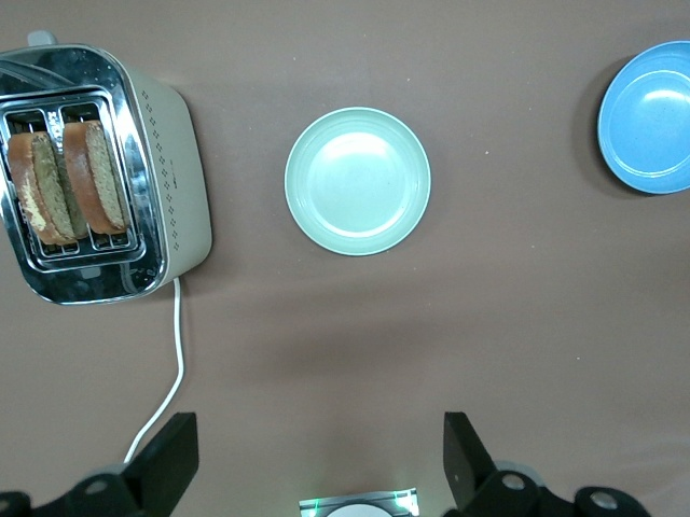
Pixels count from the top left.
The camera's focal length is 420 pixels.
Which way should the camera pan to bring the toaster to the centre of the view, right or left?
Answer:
left
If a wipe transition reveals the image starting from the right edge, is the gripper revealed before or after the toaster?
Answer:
before
